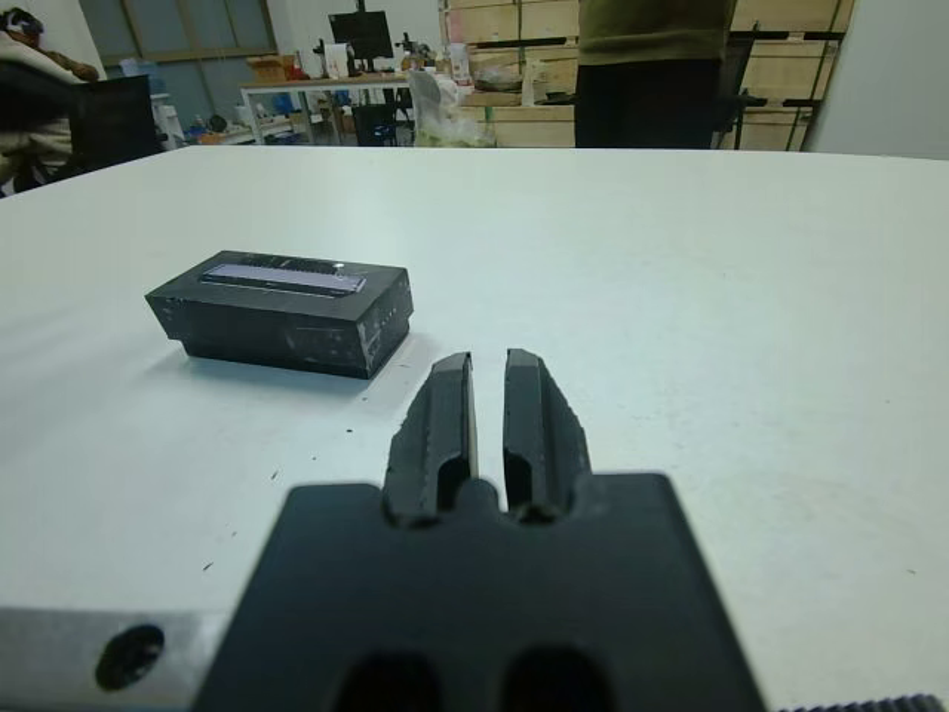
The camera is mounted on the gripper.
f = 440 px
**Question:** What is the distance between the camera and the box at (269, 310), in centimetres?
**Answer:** It's roughly 20.5cm from the lens.

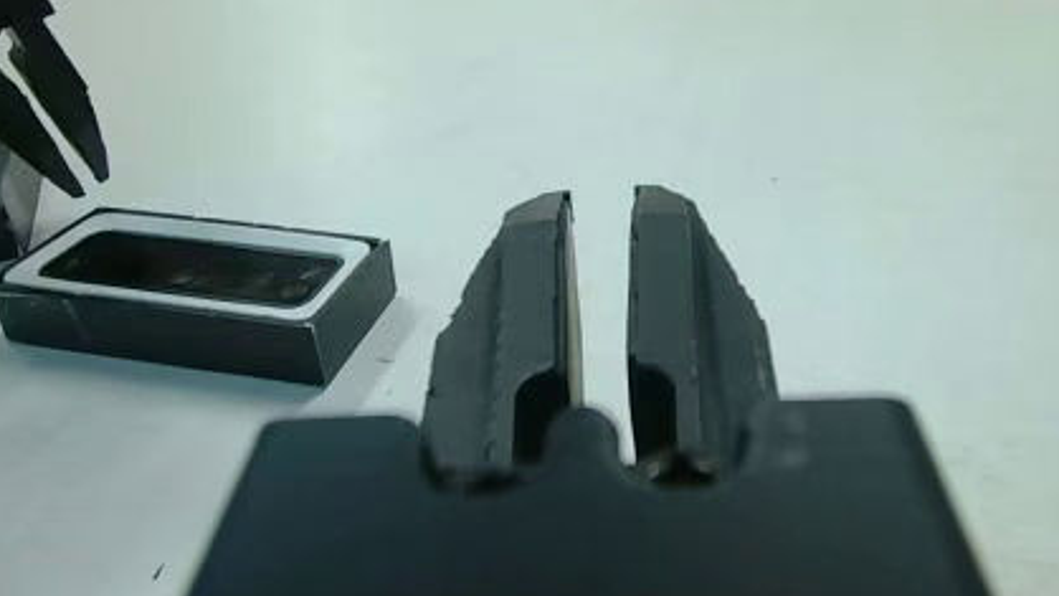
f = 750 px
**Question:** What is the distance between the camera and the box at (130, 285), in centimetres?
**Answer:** It's roughly 22.3cm from the lens.

